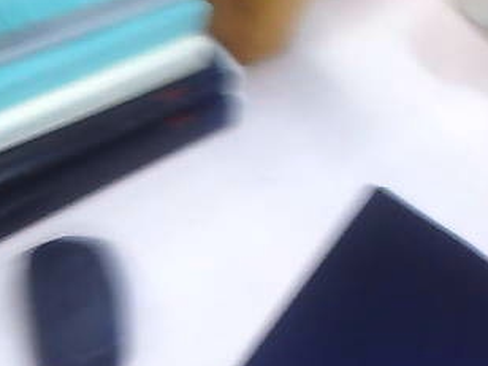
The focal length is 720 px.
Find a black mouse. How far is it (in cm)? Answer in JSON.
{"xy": [73, 303], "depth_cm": 42.6}
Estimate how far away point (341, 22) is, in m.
0.689
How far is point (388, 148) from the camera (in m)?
0.601
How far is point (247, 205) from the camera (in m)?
0.535
